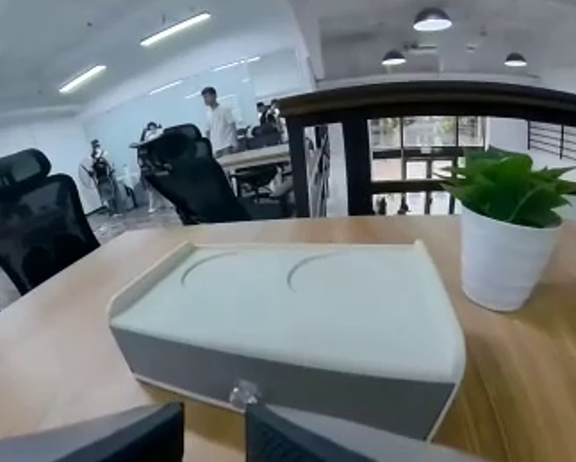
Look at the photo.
**What is the distance between the spot at pixel (93, 123) and the small drawer knob at (245, 391), measured point to point in m? Answer in JSON.**
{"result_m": 6.70}

**Looking at this photo, is the small drawer knob at (245, 391) or the spot at pixel (298, 231) farther from where the picture was taken? Answer in JSON.**
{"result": "spot at pixel (298, 231)"}

**Let me know the depth of the spot at pixel (115, 140). Report lengths in m. Answer in JSON.**
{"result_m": 4.89}

**what depth is the spot at pixel (93, 123) at
Report lengths in m. Answer in JSON.**
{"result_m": 4.80}

**What's the straight distance from the spot at pixel (70, 348) over to the spot at pixel (95, 74) in m? Answer in JSON.**
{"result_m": 6.34}

**Let me know how far beyond the spot at pixel (416, 412) the spot at pixel (70, 348) sits along the viewing direction. Report lengths in m. Answer in JSON.**
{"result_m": 0.10}

**Which sits further from the lens, the spot at pixel (13, 122) or the spot at pixel (95, 74)? Answer in JSON.**
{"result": "spot at pixel (95, 74)"}

